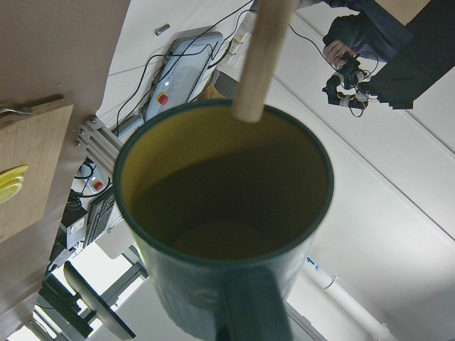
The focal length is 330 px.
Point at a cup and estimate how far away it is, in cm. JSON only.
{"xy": [223, 198], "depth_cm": 17.9}
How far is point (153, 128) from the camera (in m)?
0.132
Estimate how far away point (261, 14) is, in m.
0.096
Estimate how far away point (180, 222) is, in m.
0.179
